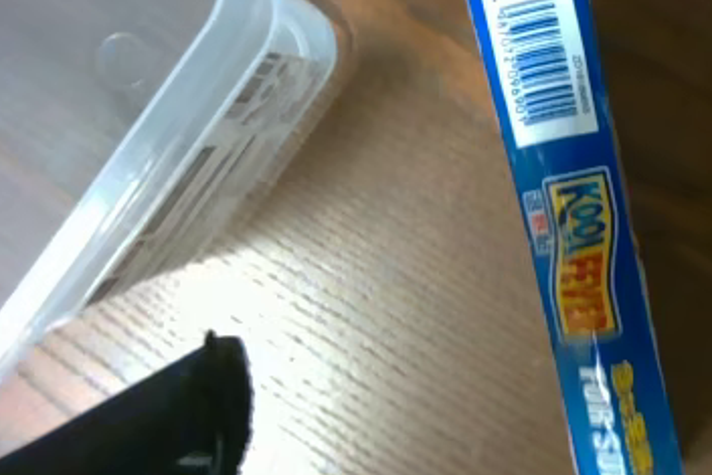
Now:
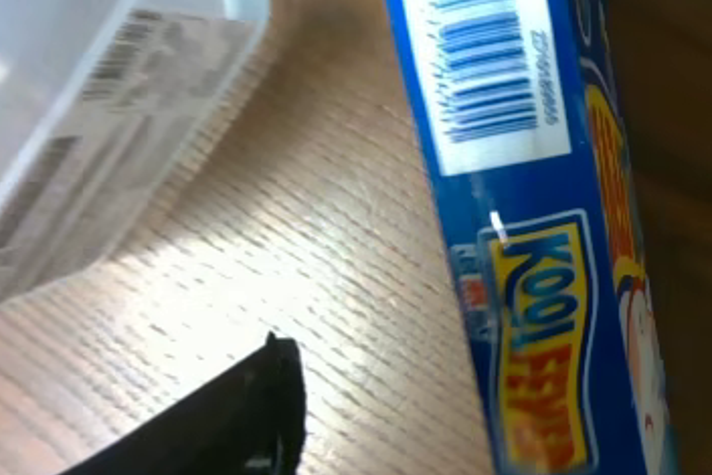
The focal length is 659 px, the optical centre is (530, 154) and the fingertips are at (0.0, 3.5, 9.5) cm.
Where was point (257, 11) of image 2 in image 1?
[329, 55]
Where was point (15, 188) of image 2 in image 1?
[172, 186]
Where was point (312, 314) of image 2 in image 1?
[366, 301]
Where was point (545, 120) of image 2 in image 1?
[581, 110]
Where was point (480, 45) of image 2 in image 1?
[540, 64]
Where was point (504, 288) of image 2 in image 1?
[559, 215]
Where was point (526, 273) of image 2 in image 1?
[573, 206]
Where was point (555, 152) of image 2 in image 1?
[588, 130]
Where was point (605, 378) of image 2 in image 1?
[625, 273]
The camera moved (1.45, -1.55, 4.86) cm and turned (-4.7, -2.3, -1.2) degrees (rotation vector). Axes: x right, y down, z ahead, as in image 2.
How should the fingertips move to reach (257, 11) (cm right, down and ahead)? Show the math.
Match in image 1: (329, 55)
Lens distortion: small
Without the rotation = (329, 55) rotated by (4.7, 2.3, 1.2) degrees = (357, -4)
Parallax in x = 357 - 257 = 100 px
Pixels from centre = 357 - 530 = -173 px
Depth = (focal length * move right - pixels from centre * move ahead) / parallax = (659 * 1.45 - (-173) * 4.86) / 100 = (955.55 - (-840.78)) / 100 = 1796.33 / 100 = 18.0 cm
Right of the camera = (x - centre x) * depth / focal length = (257 - 530) * 18.0 / 659 = -7.5 cm
Down from the camera = (y - centre y) * depth / focal length = (11 - 154) * 18.0 / 659 = -3.9 cm
From the fingertips = (right, down, depth) - fingertips = (-7.5, -3.9, 18.0) - (0.0, 3.5, 9.5) = (-7.5, -7.4, 8.5) cm
Between the fingers? no
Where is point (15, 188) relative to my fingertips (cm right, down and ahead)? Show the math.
Match in image 1: (172, 186)
Lens distortion: small
Without the rotation = (172, 186) rotated by (4.7, 2.3, 1.2) degrees = (206, 125)
Parallax in x = 206 - 15 = 191 px
Pixels from centre = 206 - 530 = -324 px
Depth = (focal length * move right - pixels from centre * move ahead) / parallax = (659 * 1.45 - (-324) * 4.86) / 191 = (955.55 - (-1574.64)) / 191 = 2530.19 / 191 = 13.2 cm
Right of the camera ≈ -10.5 cm
Down from the camera ≈ 0.7 cm
From the fingertips = (right, down, depth) - fingertips = (-10.5, 0.7, 13.2) - (0.0, 3.5, 9.5) = (-10.5, -2.8, 3.7) cm
Between the fingers? no
